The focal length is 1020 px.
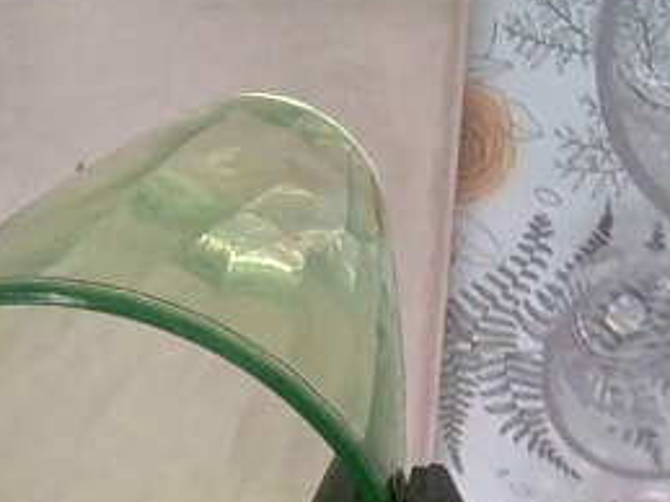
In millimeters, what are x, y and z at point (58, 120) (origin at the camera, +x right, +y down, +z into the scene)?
(-93, -43, 358)

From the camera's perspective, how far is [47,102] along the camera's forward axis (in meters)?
0.357

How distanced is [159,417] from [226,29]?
0.188 metres

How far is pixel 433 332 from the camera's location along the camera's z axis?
13.89 inches

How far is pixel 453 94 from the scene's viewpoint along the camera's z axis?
333mm

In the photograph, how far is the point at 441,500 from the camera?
121 millimetres

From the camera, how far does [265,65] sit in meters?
0.342

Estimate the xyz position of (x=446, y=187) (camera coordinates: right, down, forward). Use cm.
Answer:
(3.7, -2.1, 34.1)

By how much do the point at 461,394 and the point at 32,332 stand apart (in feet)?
0.701

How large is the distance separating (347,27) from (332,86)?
1.9 cm

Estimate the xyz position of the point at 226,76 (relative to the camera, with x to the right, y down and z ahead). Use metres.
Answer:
(-0.035, -0.057, 0.345)

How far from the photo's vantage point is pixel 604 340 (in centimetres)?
34.9

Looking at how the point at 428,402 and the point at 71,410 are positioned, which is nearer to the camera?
the point at 71,410

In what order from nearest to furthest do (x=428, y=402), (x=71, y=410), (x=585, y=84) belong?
(x=71, y=410)
(x=585, y=84)
(x=428, y=402)

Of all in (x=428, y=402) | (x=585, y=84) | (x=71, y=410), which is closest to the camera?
(x=71, y=410)

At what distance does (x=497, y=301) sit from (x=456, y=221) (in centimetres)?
3.2

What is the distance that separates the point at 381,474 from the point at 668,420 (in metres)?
0.258

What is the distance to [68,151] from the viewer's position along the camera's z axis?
360 millimetres

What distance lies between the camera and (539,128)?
0.336 m

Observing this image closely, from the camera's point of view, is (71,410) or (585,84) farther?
(585,84)

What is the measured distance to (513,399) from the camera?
0.360 meters

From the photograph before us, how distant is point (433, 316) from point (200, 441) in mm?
181
